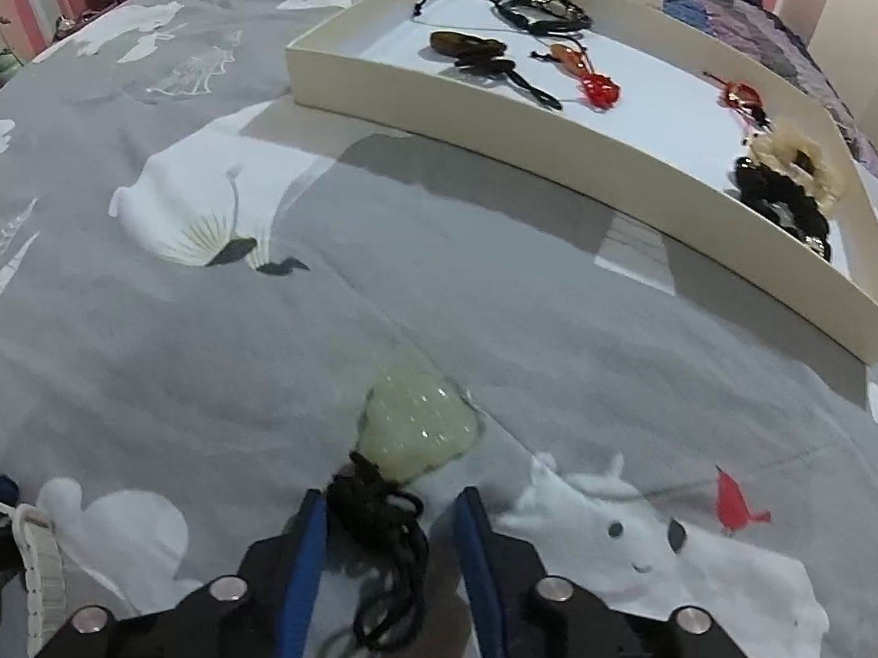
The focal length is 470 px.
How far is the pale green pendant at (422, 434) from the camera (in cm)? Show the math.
Physical size ~ 3.2 cm
Edge pixels: (369, 389), (453, 460)
Size in the image = sqrt((453 - 369)**2 + (460 - 389)**2) = 110 px
Distance from the camera = focal length * physical size / size in the image = 470 * 3.2 / 110 = 13.7 cm
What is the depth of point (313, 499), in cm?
11.3
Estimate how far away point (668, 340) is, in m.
0.148
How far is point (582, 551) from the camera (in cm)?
11.8
